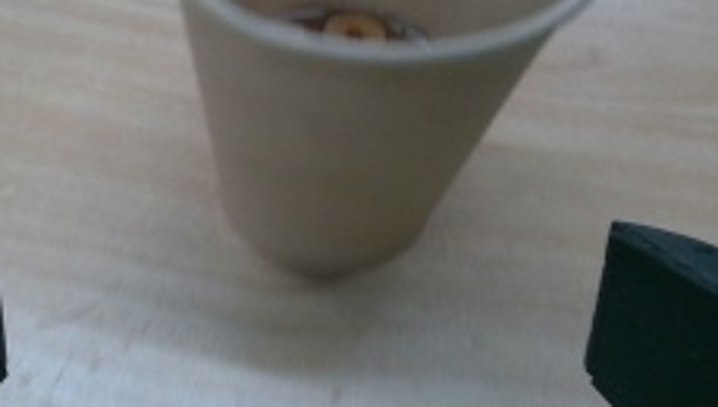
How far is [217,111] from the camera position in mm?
125

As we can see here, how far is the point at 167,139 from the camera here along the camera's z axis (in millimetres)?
178

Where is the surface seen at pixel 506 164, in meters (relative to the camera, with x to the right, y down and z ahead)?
(0.037, -0.010, 0.188)

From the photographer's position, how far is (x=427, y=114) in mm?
111

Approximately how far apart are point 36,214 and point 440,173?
0.099m

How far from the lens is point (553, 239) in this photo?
6.99 inches

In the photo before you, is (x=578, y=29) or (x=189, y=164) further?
(x=578, y=29)

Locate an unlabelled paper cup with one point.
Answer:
(371, 48)

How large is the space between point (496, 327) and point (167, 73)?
111 mm

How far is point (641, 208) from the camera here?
0.187m

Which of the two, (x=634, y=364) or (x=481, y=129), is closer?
(x=634, y=364)

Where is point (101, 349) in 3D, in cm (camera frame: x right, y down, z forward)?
(-5.7, 3.3, 14.5)

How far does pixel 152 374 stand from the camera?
14.4cm

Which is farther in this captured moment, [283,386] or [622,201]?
[622,201]

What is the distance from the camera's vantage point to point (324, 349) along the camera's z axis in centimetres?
15.3

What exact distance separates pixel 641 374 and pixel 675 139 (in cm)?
12.8

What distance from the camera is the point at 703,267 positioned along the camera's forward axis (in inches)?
3.26

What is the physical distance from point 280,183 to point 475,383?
63mm
